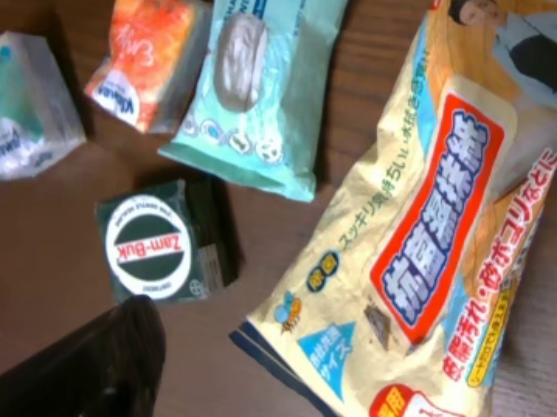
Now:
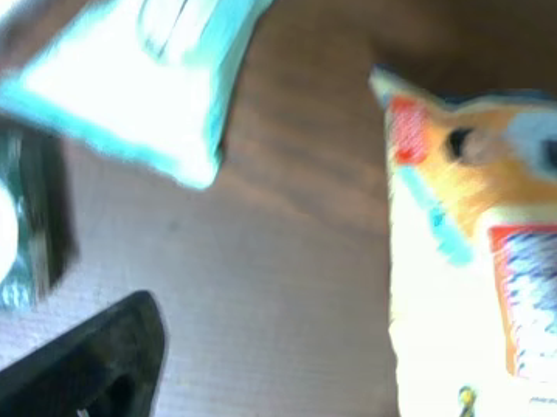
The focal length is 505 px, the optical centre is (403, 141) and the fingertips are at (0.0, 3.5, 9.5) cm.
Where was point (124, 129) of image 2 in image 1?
[240, 164]
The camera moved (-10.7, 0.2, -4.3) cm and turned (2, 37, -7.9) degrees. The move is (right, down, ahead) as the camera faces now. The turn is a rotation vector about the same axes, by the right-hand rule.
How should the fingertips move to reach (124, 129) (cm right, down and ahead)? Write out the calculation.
Match in image 1: (240, 164)
Lens distortion: small
Without the rotation = (240, 164) rotated by (-2, -37, 7.9) degrees = (-320, 132)
Shift in x = -320 − 124 = -444 px
Pixels from centre = -320 − 403 = -723 px
Depth = (focal length × move right − pixels from centre × move ahead) ÷ shift = (505 × (-10.7) − (-723) × (-4.3)) ÷ (-444) = (-5403.5 − 3108.9) ÷ (-444) = -8512.4 ÷ (-444) = 19.2 cm
Right of the camera = (x − centre x) × depth ÷ focal length = (124 − 403) × 19.2 ÷ 505 = -10.6 cm
Down from the camera = (y − centre y) × depth ÷ focal length = (129 − 141) × 19.2 ÷ 505 = -0.5 cm
From the fingertips = (right, down, depth) − fingertips = (-10.6, -0.5, 19.2) − (0.0, 3.5, 9.5) = (-10.6, -4.0, 9.7) cm
Between the fingers? no
